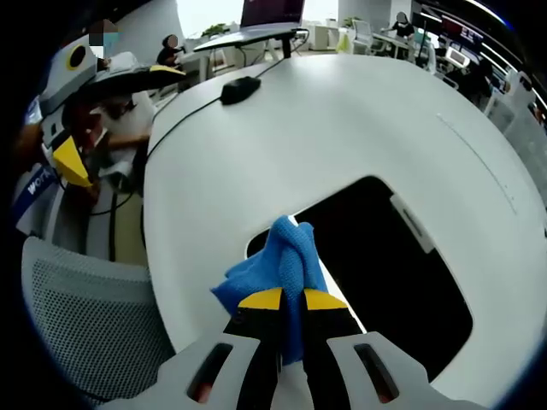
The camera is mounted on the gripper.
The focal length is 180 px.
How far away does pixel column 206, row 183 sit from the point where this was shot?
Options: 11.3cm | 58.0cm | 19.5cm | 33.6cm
19.5cm
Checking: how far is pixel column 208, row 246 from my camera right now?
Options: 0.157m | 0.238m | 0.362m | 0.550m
0.157m
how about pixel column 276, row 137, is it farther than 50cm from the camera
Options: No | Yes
No
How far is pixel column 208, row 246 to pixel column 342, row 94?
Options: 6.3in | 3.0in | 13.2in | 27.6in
13.2in
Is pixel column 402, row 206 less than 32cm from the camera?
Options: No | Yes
Yes
